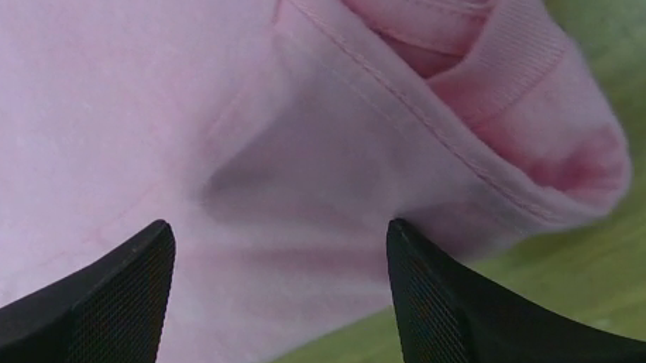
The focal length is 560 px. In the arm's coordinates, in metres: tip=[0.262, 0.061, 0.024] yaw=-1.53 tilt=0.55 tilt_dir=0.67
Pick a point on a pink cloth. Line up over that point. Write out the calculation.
Pink cloth: at (57, 88)
Going straight down, the gripper lands at: (290, 216)
Gap right in the picture ≈ -0.074 m
Gap up in the picture ≈ 0.031 m
Picture right, in the arm's axes = (cos(yaw), sin(yaw)) = (cos(-1.53), sin(-1.53)) = (0.041, -0.999)
Picture up, in the arm's axes = (-sin(yaw), cos(yaw)) = (0.999, 0.041)
Move = gap right * picture right + gap up * picture up = -0.074 * (0.041, -0.999) + 0.031 * (0.999, 0.041) = (0.028, 0.075) m
New position = tip + move = (0.262, 0.061) + (0.028, 0.075) = (0.290, 0.136) m
Length of the move = sqrt(0.028^2 + 0.075^2) = 0.080 m
Lined up before moving (within 0.02 m)? 0.080 >= 0.02, so no
